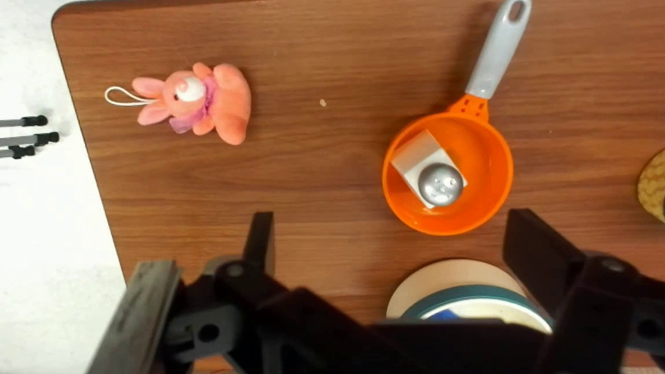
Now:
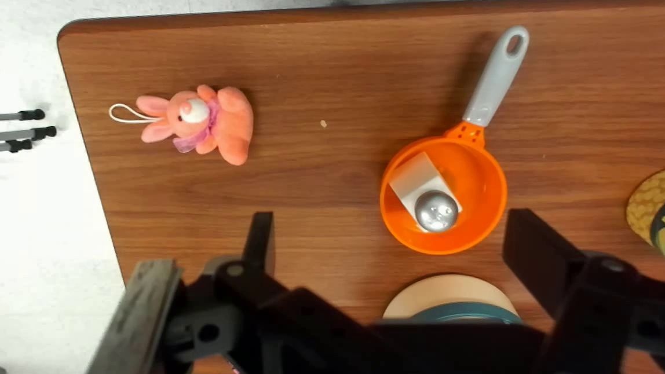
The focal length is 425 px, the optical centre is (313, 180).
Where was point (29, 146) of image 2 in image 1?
[32, 152]
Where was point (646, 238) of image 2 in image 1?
[659, 215]
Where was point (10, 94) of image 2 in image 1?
[12, 101]
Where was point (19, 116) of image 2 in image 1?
[22, 122]
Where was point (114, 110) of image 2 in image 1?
[110, 93]
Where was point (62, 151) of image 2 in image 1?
[65, 156]
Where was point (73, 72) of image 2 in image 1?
[68, 55]
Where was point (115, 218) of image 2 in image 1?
[113, 207]
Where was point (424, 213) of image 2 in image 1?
[427, 186]
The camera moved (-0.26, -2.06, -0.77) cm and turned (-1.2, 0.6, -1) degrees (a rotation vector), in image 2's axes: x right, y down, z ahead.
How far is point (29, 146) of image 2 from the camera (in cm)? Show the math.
Match in image 1: (32, 152)
Lens distortion: small
With the camera's turn undone = (32, 152) rotated by (1.2, -0.6, 1) degrees = (26, 138)
Shift in y = 138 - 146 = -8 px, too small to triangulate
Depth: about 108.5 cm
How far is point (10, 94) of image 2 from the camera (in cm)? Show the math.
Match in image 1: (12, 101)
Lens distortion: small
With the camera's turn undone = (12, 101) rotated by (1.2, -0.6, 1) degrees = (5, 86)
Shift in y = 86 - 94 = -8 px, too small to triangulate
Depth: about 106.6 cm
